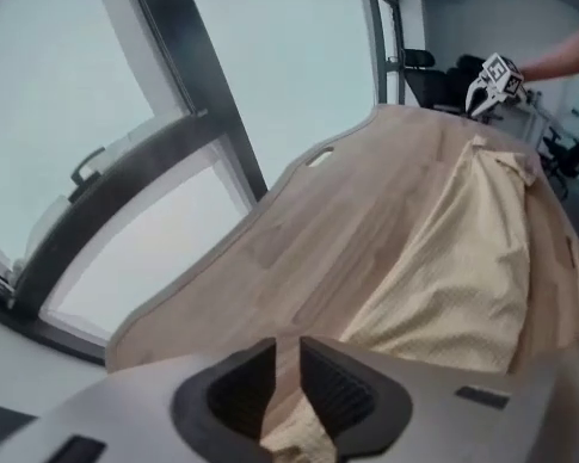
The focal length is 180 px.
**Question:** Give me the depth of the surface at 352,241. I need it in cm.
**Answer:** 27.4

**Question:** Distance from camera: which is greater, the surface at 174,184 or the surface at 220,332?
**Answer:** surface at 174,184

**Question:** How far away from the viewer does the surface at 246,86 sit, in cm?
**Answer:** 60.5

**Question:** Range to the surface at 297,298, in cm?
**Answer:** 22.8

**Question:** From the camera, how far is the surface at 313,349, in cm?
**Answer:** 8.7

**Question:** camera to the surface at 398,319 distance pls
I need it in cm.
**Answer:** 17.9

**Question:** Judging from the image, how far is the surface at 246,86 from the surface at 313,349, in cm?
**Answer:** 84.2

